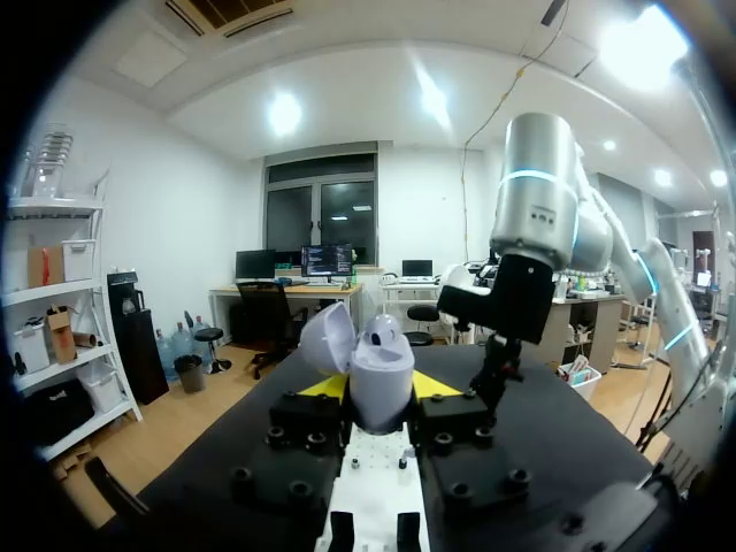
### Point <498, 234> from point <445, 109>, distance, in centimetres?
Straight line: 242.6 cm.

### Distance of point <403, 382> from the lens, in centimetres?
The depth is 9.2 cm.

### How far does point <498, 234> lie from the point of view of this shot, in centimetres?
Close to 21.8 cm.

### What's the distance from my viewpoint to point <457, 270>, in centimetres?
122.2 cm from the camera.

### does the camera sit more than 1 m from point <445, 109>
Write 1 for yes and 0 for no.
1

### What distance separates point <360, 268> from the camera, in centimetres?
Roughly 280.0 cm from the viewpoint.

